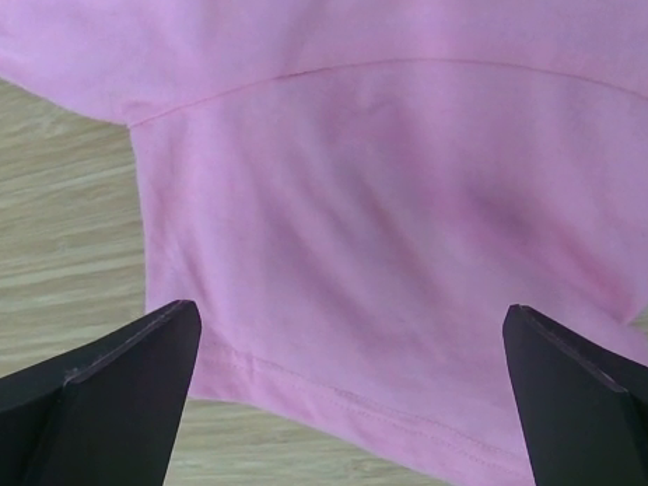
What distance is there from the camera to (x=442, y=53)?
17.1cm

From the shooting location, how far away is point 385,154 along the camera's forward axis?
0.18 m

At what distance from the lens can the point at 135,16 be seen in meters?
0.20

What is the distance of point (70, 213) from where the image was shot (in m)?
0.23

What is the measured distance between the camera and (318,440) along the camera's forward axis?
0.723ft

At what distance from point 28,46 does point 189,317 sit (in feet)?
0.45

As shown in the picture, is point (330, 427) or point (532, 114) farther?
point (330, 427)

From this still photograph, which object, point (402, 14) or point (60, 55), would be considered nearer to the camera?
point (402, 14)

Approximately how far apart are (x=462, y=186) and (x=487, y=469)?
10.8 centimetres

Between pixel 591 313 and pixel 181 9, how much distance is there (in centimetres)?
17.4

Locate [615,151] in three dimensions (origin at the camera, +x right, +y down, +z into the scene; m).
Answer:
(0.090, -0.028, 0.163)

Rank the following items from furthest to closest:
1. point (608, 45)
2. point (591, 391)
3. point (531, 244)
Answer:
point (531, 244), point (608, 45), point (591, 391)

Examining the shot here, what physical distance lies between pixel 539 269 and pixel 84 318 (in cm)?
18.6

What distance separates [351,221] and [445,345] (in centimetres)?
5.6

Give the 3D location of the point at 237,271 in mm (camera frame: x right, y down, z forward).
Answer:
(-33, 11, 211)

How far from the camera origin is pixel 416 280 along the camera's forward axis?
0.19 metres

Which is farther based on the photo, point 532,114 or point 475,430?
point 475,430

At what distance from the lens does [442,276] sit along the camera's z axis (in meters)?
0.19

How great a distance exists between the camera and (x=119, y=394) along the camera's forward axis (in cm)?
10.5

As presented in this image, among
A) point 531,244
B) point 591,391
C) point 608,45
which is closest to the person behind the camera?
point 591,391

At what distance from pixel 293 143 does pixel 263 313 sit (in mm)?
66

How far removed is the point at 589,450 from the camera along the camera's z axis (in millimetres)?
92

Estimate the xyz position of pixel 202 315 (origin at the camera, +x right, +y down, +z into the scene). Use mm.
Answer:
(-48, 29, 219)
